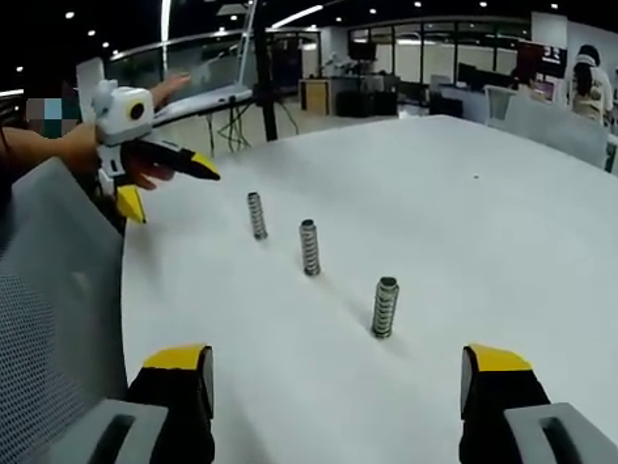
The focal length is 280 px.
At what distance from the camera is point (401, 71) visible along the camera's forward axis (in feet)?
16.73

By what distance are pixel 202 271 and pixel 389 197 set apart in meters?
0.29

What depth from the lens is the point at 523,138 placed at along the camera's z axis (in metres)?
0.81

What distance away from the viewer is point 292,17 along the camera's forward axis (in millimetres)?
4946

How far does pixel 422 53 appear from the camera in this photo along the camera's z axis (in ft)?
14.88

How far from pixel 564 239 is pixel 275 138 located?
0.80 m

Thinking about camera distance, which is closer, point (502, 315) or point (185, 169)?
point (502, 315)

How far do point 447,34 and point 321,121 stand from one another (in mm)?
3324

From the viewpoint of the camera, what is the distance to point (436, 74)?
15.147ft

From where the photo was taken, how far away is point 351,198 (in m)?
0.42

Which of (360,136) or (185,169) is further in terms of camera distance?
(360,136)

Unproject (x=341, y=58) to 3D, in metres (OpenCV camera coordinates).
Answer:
(0.661, -3.893, 5.342)

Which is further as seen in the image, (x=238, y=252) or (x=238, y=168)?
(x=238, y=168)

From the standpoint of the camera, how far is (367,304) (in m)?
0.24

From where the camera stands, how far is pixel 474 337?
0.19 m

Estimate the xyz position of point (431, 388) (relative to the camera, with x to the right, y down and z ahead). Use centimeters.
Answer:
(8.4, 11.0, 15.8)

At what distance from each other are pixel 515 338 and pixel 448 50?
6.11 metres

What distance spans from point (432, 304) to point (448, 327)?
28 mm

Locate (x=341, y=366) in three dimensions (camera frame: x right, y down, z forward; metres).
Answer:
(0.022, 0.098, 0.186)

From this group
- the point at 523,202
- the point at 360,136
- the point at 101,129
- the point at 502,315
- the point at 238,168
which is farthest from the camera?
the point at 360,136

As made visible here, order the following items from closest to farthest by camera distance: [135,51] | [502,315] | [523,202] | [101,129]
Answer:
[502,315]
[101,129]
[523,202]
[135,51]

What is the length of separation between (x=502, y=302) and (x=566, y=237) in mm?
210

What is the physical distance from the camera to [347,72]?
5042 millimetres
